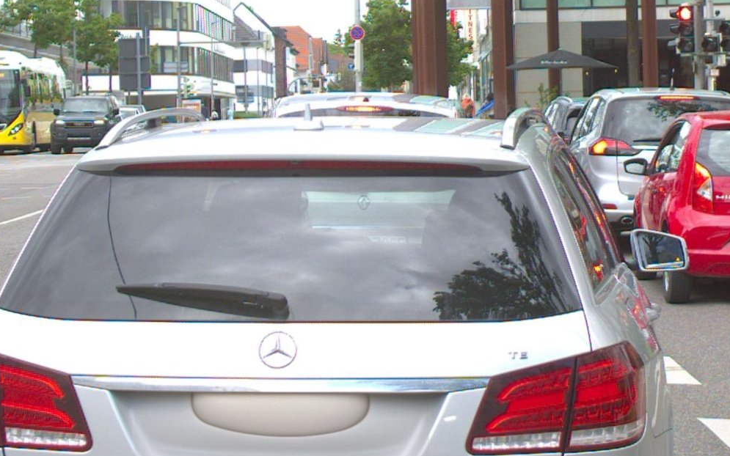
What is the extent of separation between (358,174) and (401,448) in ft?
2.18

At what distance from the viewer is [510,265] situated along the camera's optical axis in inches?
222

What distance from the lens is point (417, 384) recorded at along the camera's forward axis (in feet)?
18.5

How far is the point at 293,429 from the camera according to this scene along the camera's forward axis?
5751mm

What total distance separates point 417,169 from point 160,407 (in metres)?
0.85

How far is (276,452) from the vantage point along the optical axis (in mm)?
5716

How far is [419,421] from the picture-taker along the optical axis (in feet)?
18.7

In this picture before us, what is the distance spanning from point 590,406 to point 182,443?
0.93 meters

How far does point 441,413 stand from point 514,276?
351 millimetres

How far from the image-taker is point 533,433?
5.70 meters

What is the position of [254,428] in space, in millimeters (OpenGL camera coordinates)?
(-250, -449, -5683)

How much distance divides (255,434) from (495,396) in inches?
21.5

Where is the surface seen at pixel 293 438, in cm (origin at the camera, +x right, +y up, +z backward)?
(-16, -47, -573)

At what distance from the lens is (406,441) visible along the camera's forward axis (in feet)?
18.3

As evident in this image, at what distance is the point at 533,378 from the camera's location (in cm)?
568

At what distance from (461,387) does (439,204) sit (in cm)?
44

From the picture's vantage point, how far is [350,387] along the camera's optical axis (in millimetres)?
5673

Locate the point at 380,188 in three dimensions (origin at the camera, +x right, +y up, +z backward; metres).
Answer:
(0.04, 0.10, -6.00)
